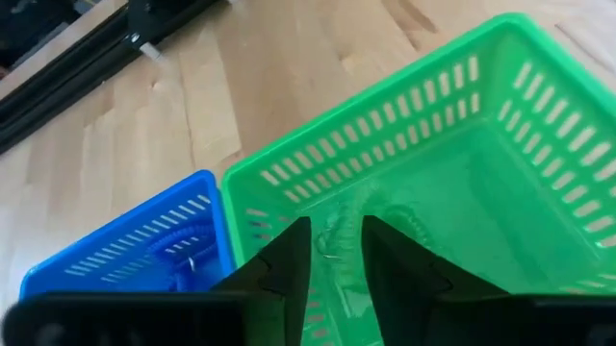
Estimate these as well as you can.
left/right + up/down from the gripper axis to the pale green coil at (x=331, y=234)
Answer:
It's 0.2 cm to the right and 3.6 cm down.
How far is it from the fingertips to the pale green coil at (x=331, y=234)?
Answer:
7.0 cm in a straight line.
